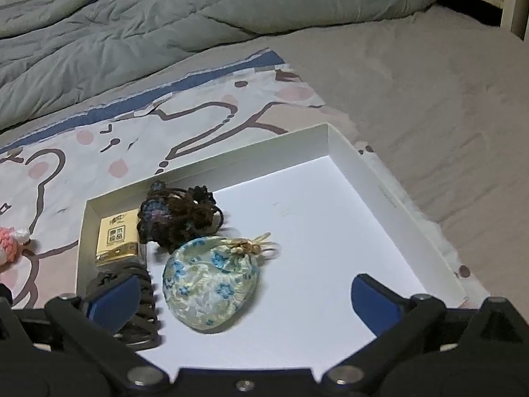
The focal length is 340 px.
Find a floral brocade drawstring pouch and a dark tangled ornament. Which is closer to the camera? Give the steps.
Floral brocade drawstring pouch: at (211, 276), depth ≈ 29.7 cm
Dark tangled ornament: at (173, 217), depth ≈ 33.4 cm
Compare the depths: 29.7 < 33.4
Closer: floral brocade drawstring pouch
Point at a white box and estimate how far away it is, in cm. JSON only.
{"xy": [305, 187], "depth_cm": 40.0}
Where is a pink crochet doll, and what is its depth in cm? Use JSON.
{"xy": [0, 248], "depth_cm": 35.8}
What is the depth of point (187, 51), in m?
0.75
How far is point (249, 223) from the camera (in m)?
0.38
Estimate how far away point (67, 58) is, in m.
0.69
